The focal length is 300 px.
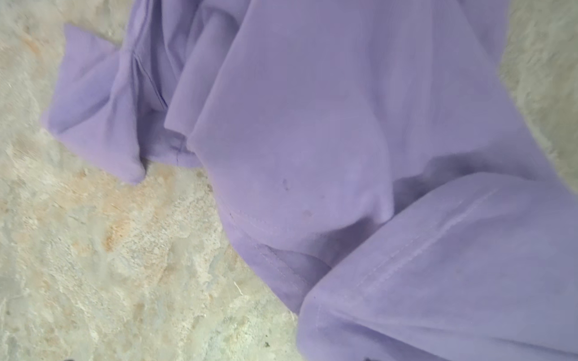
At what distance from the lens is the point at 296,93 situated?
175 mm

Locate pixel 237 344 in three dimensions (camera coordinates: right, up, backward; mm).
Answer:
(-40, -120, -222)

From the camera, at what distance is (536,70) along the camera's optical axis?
0.228 metres

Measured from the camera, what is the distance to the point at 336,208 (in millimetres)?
189

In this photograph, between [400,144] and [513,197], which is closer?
[513,197]

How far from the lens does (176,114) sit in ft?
0.537

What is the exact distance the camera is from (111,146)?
18.4cm

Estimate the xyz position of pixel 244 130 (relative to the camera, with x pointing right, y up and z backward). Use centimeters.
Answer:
(-2.6, 2.6, -16.7)

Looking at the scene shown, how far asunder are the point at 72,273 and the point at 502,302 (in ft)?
0.977

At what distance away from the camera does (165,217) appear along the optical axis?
230 mm

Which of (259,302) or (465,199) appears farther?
(259,302)

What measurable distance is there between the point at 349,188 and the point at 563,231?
3.52 inches

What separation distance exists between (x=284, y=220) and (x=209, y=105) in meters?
0.079

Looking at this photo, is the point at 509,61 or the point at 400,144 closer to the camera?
the point at 400,144

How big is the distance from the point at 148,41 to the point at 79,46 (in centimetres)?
11.3

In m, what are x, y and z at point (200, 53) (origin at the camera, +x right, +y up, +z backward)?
(-0.052, 0.069, -0.174)

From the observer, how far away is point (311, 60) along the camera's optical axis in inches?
6.94

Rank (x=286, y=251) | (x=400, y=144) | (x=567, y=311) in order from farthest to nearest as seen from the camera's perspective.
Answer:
(x=286, y=251) → (x=400, y=144) → (x=567, y=311)

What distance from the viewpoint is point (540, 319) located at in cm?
16.0

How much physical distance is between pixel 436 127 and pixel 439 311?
10.0 centimetres

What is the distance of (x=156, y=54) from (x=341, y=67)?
0.367 feet

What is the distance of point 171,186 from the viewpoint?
0.758 ft

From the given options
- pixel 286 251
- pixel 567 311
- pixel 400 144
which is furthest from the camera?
pixel 286 251
